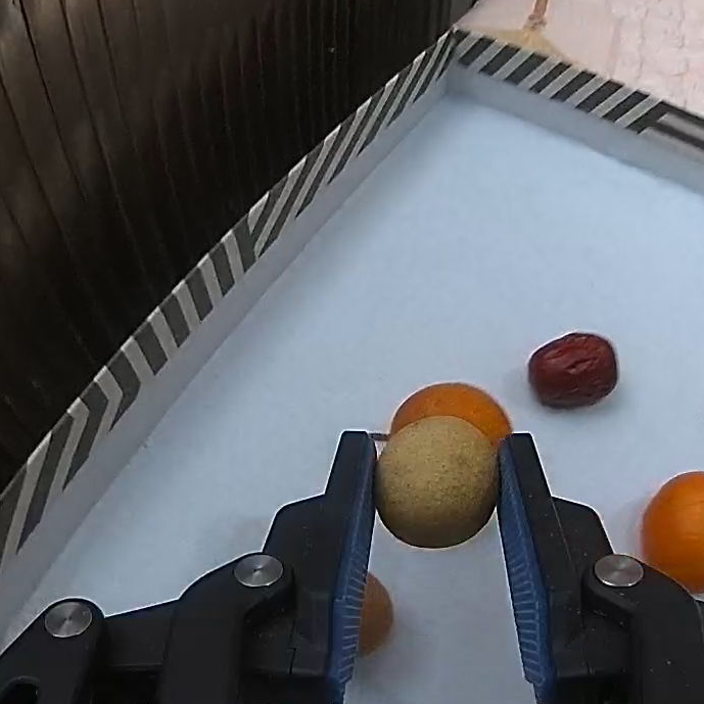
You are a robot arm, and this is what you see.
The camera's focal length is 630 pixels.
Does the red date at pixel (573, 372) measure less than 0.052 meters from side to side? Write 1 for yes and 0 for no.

1

